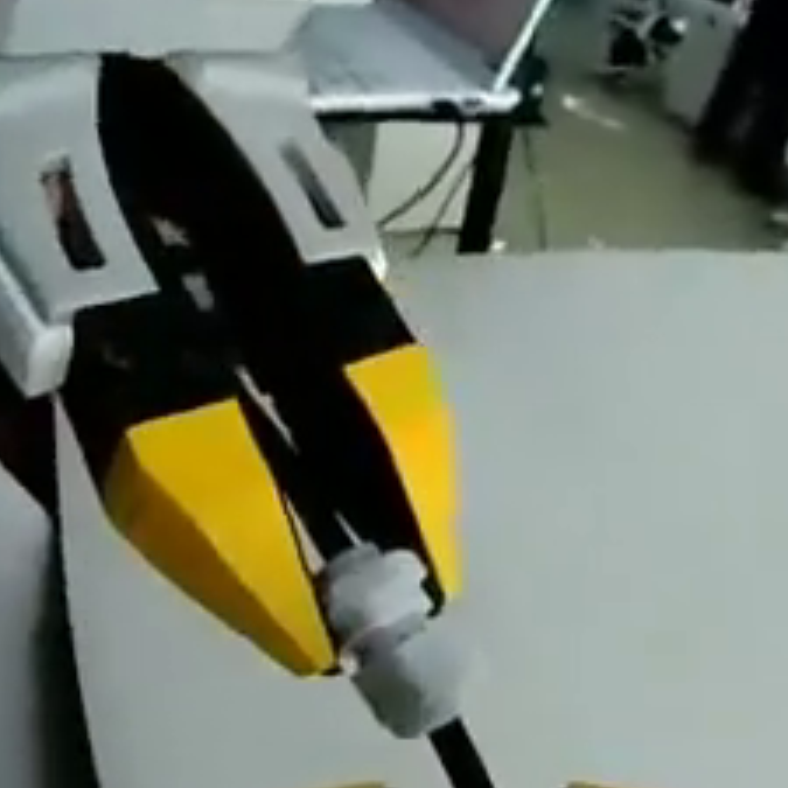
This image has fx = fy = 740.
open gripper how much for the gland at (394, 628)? 1.8 centimeters
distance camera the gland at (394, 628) 11.7 centimeters
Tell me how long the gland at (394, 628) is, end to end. 3.3 centimeters
